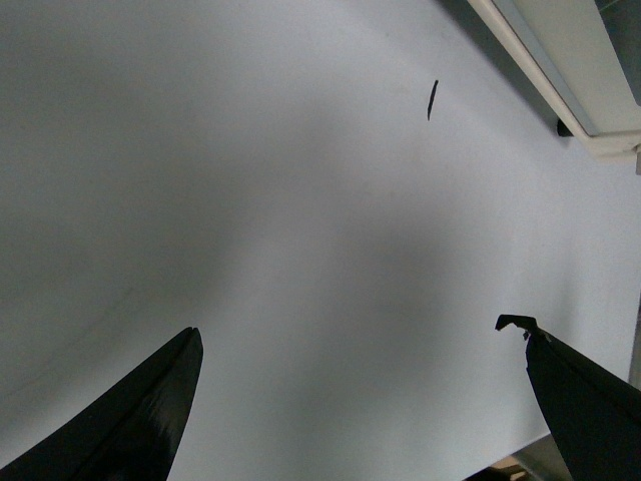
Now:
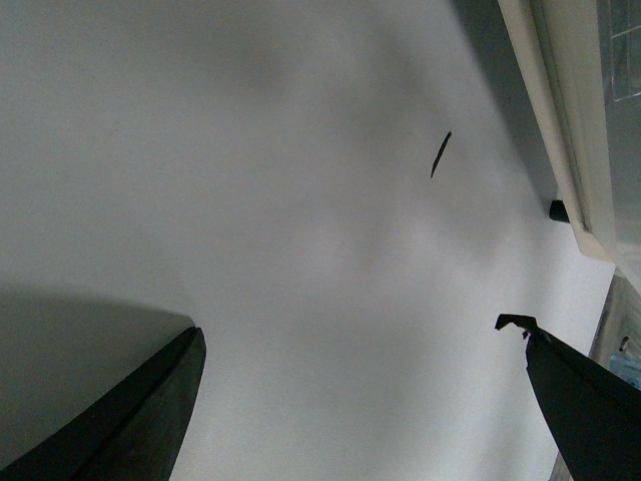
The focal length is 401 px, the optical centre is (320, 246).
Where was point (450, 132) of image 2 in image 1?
[437, 81]
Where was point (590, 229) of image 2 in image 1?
[595, 136]
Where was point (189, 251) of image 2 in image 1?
[259, 200]
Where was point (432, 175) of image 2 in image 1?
[429, 119]
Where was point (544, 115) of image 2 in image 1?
[511, 46]
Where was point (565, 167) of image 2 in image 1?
[547, 85]
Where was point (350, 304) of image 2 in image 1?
[380, 229]
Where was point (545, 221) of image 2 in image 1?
[554, 140]
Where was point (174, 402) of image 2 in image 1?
on the gripper
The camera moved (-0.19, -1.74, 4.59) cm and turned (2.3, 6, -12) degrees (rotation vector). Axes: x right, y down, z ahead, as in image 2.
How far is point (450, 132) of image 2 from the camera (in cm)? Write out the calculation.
Match in image 1: (437, 81)
Lens distortion: small
With the camera's turn undone = (437, 81) rotated by (-2.3, -6, 12) degrees = (420, 126)
Parallax in x = 420 - 450 = -30 px
Pixels from centre = 420 - 320 = 100 px
Depth = (focal length · move right - pixels from centre · move ahead) / parallax = (401 · (-0.19) - 100 · 4.59) / (-30) = (-76.19 - 459) / (-30) = -535.19 / (-30) = 17.8 cm
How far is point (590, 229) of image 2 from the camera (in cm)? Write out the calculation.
Match in image 1: (595, 136)
Lens distortion: small
With the camera's turn undone = (595, 136) rotated by (-2.3, -6, 12) degrees = (549, 210)
Parallax in x = 549 - 590 = -41 px
Pixels from centre = 549 - 320 = 229 px
Depth = (focal length · move right - pixels from centre · move ahead) / parallax = (401 · (-0.19) - 229 · 4.59) / (-41) = (-76.19 - 1051.11) / (-41) = -1127.3 / (-41) = 27.5 cm
